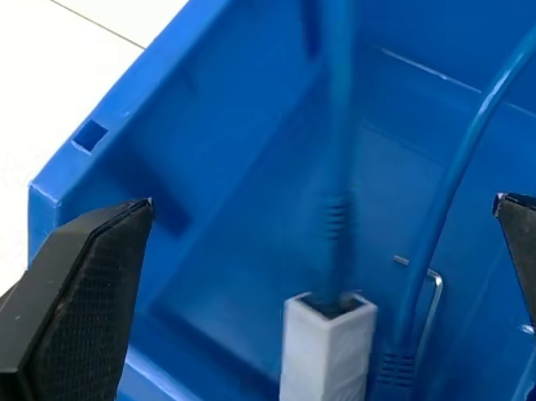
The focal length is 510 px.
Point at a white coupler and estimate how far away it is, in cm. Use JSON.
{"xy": [326, 365], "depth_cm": 14.7}
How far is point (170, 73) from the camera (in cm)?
13.5
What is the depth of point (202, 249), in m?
0.198
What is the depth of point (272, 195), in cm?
20.5
